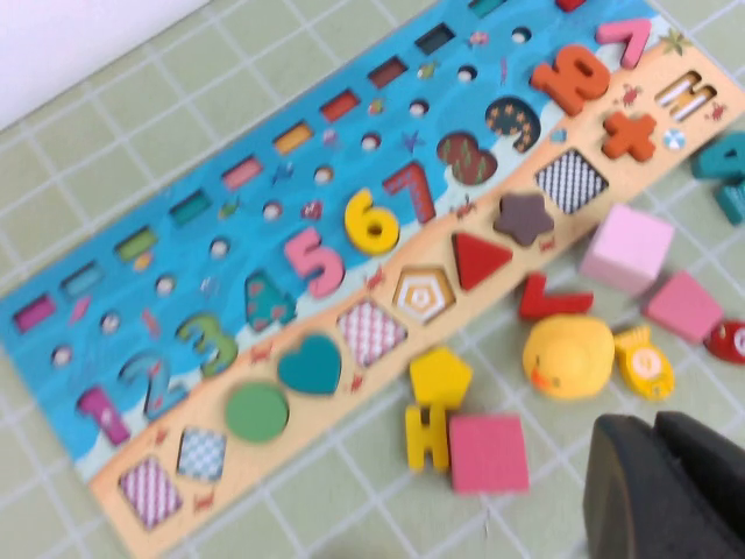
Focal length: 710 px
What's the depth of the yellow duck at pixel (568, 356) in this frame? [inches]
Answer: 14.2 in.
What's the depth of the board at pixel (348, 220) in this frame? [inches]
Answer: 16.6 in.
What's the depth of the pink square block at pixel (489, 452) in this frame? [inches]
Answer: 14.0 in.
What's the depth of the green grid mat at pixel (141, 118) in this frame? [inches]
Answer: 18.4 in.
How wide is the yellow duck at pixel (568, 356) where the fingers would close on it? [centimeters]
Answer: 4.8 cm.
